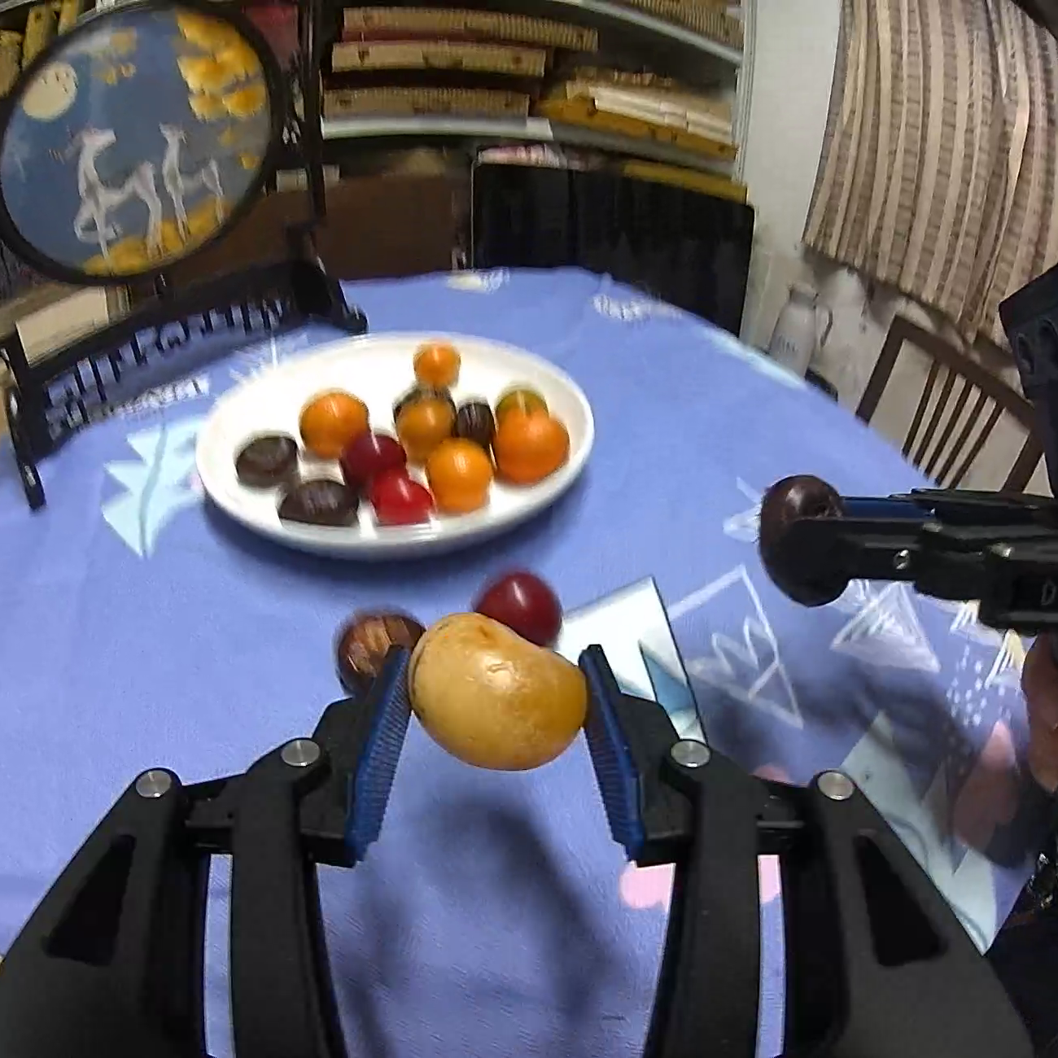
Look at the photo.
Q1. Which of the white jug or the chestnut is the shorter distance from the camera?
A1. chestnut

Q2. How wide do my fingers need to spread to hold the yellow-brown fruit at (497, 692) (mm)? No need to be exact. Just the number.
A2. 40

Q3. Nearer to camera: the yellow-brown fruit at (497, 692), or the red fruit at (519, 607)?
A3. yellow-brown fruit

